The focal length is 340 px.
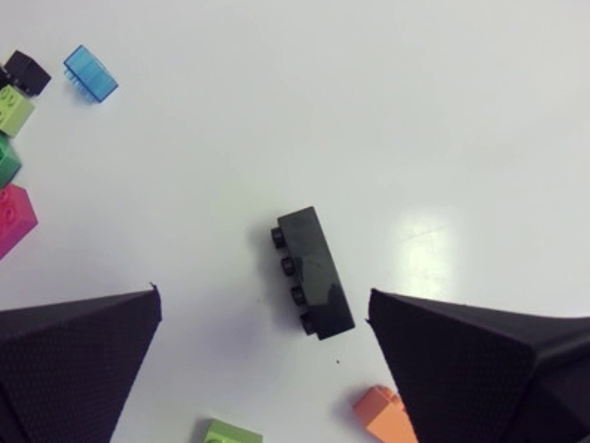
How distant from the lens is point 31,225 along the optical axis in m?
0.180

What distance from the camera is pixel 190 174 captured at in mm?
196

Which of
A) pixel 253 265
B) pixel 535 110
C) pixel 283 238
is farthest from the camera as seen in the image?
pixel 535 110

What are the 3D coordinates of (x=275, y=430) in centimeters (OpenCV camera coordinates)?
(-0.9, 12.4, 17.3)

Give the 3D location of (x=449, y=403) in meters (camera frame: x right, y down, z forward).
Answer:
(0.038, 0.044, 0.067)

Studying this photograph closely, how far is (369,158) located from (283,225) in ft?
0.255

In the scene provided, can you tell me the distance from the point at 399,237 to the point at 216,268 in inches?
4.27

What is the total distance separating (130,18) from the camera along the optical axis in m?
0.216

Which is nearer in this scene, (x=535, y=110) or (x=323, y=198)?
(x=323, y=198)

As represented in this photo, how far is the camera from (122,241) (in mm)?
187

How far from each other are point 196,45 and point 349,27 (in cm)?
11.4

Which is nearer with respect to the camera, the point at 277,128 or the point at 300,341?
the point at 300,341

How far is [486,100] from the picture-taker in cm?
21.8

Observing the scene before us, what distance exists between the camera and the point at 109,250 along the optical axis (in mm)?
185

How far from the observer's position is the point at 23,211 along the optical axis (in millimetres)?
171

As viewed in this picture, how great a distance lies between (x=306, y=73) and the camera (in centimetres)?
21.2

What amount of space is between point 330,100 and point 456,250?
0.412 feet

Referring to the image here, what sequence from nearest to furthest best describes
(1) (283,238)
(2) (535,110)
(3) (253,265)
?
1. (1) (283,238)
2. (3) (253,265)
3. (2) (535,110)

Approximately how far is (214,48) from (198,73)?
0.024 metres

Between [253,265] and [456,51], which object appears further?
[456,51]

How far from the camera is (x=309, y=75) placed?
212mm

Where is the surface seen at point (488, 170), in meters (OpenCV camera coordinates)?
(0.136, -0.035, 0.208)
